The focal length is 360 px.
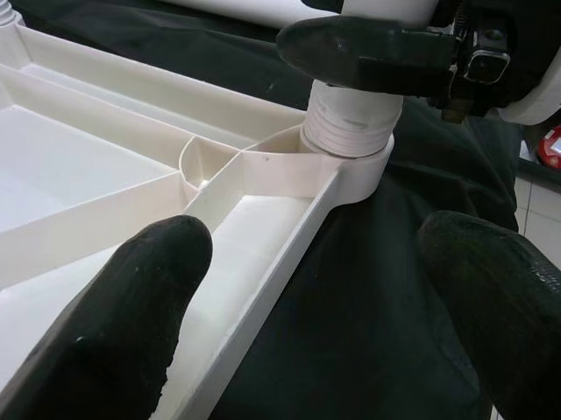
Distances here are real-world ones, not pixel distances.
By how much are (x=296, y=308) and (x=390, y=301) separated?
4.9 cm

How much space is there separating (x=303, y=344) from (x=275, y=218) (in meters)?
0.070

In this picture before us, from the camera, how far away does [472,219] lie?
86 millimetres

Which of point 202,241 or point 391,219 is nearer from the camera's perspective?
point 202,241

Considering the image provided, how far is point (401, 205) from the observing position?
230mm

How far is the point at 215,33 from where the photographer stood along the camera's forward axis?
37.6 centimetres

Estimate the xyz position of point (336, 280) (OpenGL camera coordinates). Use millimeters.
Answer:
(27, -40, -191)

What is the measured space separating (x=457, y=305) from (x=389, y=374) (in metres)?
0.092

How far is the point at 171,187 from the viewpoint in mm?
197

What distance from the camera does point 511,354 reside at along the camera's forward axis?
6.4 centimetres

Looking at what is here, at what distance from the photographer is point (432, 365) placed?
0.522ft

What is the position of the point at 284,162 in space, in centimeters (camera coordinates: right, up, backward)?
(-0.1, 2.6, -20.4)

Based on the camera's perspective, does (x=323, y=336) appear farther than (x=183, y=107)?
No

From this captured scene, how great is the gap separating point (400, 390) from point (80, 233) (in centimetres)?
16.9

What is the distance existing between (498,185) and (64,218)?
27.5 centimetres

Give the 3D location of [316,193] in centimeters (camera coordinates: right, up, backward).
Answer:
(1.8, 0.8, -21.2)

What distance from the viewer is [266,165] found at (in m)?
0.207

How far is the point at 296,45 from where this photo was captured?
0.157 metres

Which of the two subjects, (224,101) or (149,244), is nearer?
(149,244)

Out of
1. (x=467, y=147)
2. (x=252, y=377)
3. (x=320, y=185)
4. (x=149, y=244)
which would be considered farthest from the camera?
(x=467, y=147)

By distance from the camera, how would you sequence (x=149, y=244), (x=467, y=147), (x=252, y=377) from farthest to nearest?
1. (x=467, y=147)
2. (x=252, y=377)
3. (x=149, y=244)

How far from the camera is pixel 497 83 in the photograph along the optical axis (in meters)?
0.138

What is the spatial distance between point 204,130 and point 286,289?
0.135 metres
